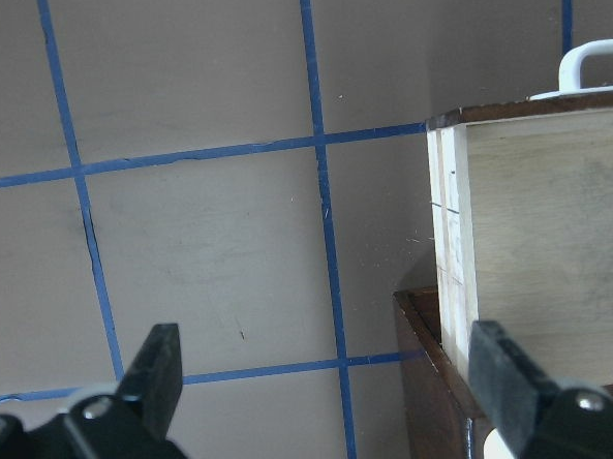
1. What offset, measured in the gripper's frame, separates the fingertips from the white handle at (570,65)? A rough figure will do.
Roughly 7 in to the right, 4 in up and 7 in forward.
